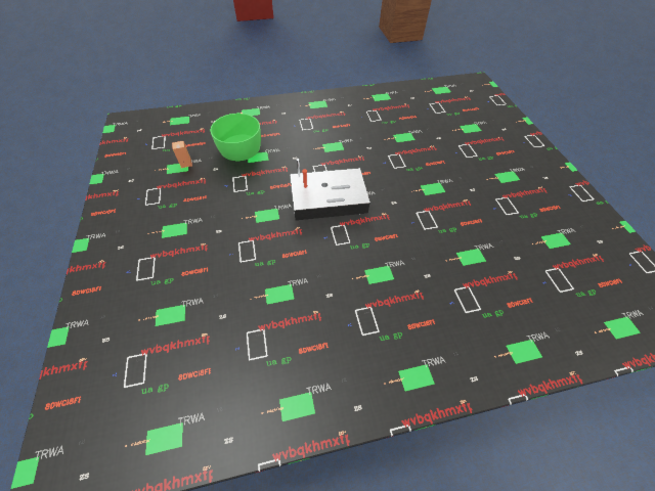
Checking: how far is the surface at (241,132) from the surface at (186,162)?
191 mm
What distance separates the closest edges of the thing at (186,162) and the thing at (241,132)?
75 mm
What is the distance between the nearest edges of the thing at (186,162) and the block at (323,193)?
291 mm
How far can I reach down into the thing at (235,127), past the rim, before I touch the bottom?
65 mm
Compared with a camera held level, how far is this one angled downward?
55°
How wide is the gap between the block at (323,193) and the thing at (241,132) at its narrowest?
156 mm
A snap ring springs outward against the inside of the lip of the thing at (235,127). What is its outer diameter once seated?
131 mm
